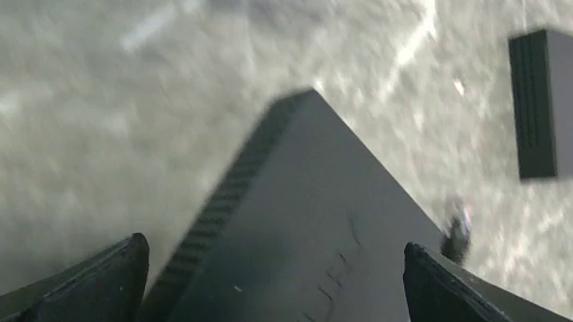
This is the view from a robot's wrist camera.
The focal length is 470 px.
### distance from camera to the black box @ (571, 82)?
Maybe 0.312 meters.

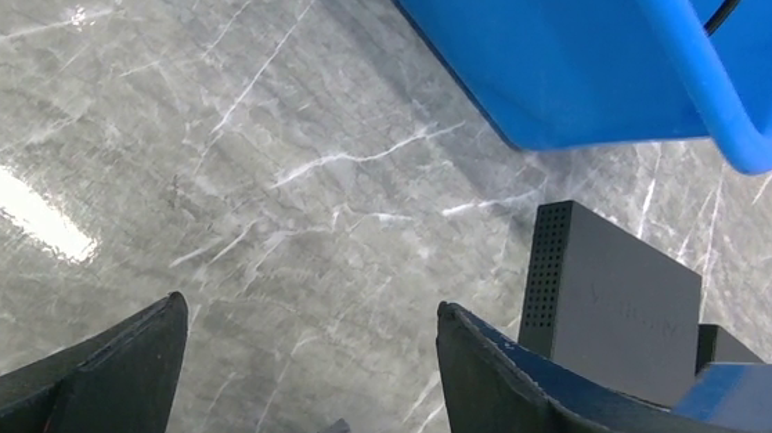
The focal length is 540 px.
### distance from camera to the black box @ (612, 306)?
Maybe 0.330 meters.

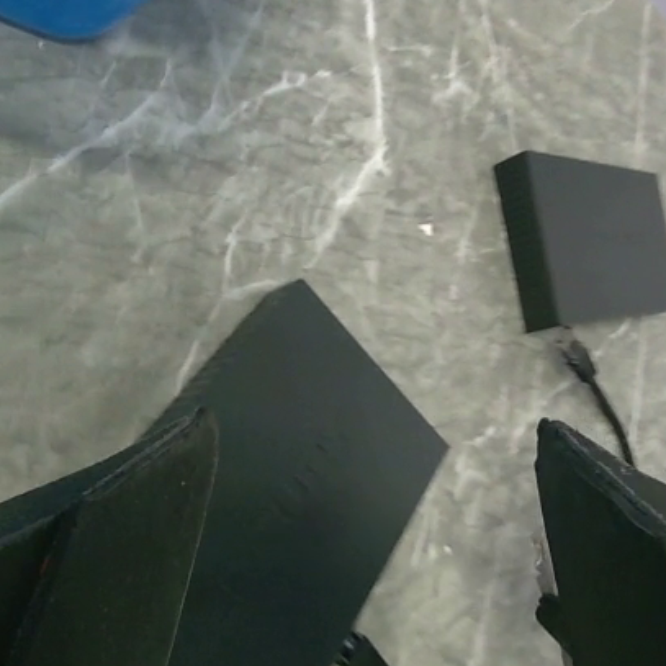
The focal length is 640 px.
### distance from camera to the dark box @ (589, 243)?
Maybe 0.382 meters.

